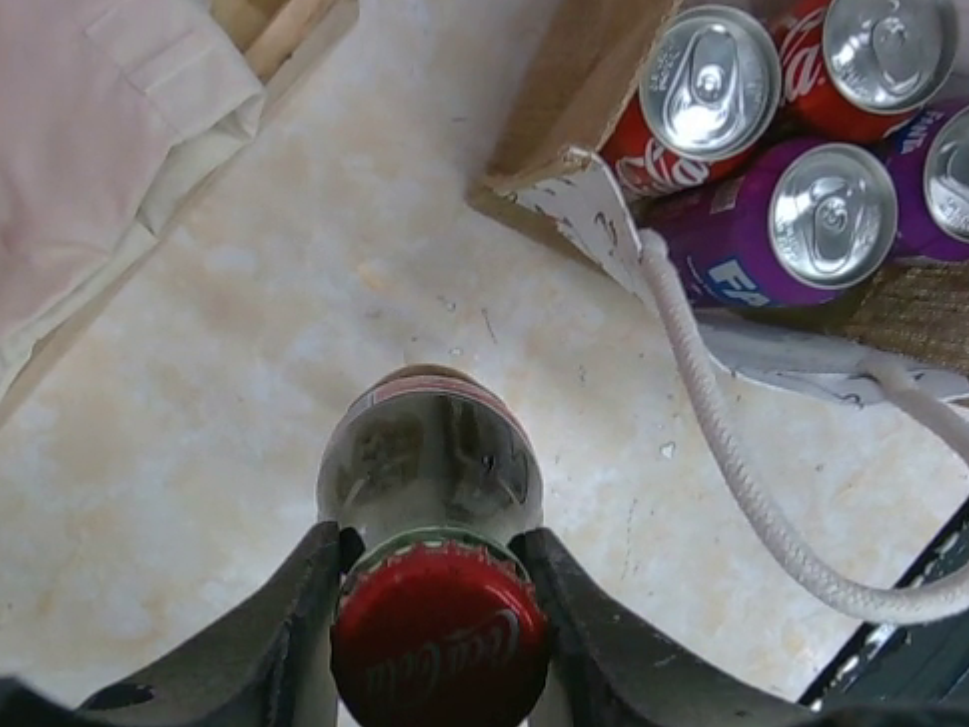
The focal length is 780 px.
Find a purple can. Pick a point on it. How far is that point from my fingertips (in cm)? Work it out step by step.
Where the fingertips would meet: pixel (438, 549), depth ~ 14.9 cm
Purple can: pixel (786, 236), depth ~ 29.7 cm
Ahead = object depth - fingertip depth = 29.7 - 14.9 = 14.8 cm
Right of the fingertips ~ 13.4 cm
Down from the fingertips ~ -10.0 cm
Straight-line distance = sqrt(ahead**2 + right**2 + down**2) = sqrt(14.8**2 + 13.4**2 + (-10.0)**2) = 22.3 cm
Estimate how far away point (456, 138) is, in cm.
39.3
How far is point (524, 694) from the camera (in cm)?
10.9
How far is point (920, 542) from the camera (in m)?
0.45
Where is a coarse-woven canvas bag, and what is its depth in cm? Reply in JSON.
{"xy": [918, 338], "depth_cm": 33.9}
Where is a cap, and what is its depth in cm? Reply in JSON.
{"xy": [438, 636], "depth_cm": 10.7}
